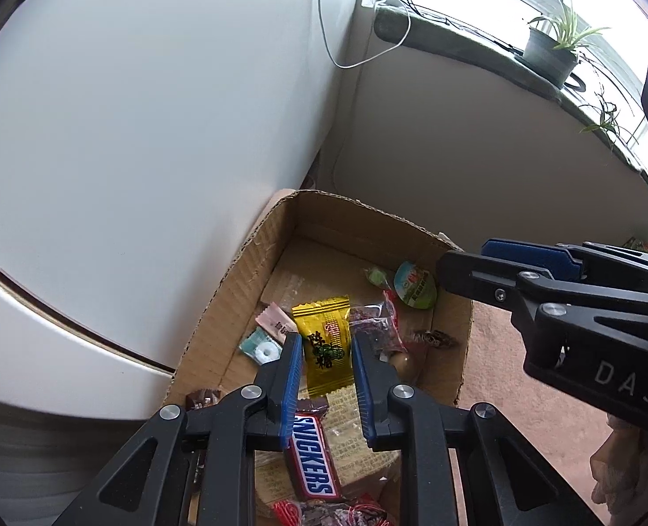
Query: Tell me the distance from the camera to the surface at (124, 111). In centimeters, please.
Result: About 7.7 cm.
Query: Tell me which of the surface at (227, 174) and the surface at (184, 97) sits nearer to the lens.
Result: The surface at (184, 97).
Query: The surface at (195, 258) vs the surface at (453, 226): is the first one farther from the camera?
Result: Nope.
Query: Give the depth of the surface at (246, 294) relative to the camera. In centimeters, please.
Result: About 20.3 cm.
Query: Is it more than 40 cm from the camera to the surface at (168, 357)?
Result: Nope.
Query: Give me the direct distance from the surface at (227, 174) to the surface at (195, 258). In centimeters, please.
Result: About 7.1 cm.
